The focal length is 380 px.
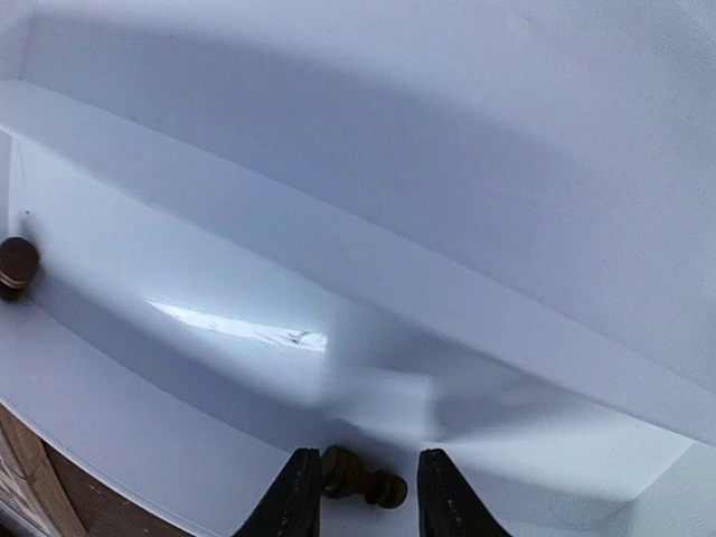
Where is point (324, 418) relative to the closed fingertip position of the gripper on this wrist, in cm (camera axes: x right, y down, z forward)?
(-1.3, -1.1, 1.0)

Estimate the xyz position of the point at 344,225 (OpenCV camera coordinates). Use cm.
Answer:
(-0.4, -0.8, 8.0)

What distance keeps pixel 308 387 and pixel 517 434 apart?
61mm

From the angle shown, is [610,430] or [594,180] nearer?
[594,180]

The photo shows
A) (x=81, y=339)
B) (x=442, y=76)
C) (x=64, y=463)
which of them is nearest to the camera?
(x=442, y=76)

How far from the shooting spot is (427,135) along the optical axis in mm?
70

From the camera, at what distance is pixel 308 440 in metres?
0.107

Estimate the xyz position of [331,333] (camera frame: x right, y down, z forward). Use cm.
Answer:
(-0.8, 1.6, 9.0)

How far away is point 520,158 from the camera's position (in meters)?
0.069

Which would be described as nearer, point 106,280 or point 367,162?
point 367,162

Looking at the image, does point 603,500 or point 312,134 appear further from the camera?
point 603,500

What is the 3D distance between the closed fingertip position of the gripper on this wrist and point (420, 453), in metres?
0.015

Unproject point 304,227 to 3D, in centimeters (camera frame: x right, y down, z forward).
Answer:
(-1.3, -0.8, 8.1)

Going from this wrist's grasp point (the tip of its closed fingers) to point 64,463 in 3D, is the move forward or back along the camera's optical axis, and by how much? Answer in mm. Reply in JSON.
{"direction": "forward", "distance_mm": 71}

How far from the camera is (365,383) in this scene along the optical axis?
9.5 cm

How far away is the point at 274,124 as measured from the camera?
0.073 meters

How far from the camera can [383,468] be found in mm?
107

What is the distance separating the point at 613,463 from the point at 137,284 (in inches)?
6.35

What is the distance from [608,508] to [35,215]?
23.4 centimetres

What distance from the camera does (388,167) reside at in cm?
7.4

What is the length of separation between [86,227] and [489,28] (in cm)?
11.3

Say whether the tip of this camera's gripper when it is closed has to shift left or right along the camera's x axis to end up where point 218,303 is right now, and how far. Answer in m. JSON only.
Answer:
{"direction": "left", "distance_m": 0.038}

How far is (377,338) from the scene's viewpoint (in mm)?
89

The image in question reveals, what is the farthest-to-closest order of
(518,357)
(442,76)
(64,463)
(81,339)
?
(64,463) → (81,339) → (518,357) → (442,76)

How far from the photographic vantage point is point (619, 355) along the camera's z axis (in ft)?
0.270

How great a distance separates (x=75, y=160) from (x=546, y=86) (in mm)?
118
